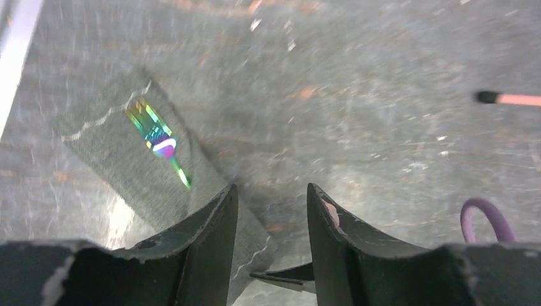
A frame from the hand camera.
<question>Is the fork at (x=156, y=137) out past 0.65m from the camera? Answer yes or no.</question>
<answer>No.</answer>
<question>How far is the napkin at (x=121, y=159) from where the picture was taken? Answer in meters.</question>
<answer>0.275m.</answer>
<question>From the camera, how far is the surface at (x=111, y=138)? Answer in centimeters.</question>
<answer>27.0cm.</answer>
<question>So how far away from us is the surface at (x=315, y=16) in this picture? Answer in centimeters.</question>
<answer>32.7cm.</answer>
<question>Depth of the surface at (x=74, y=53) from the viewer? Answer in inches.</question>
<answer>10.0in.</answer>
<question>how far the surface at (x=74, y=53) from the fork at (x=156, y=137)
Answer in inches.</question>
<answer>4.1in.</answer>
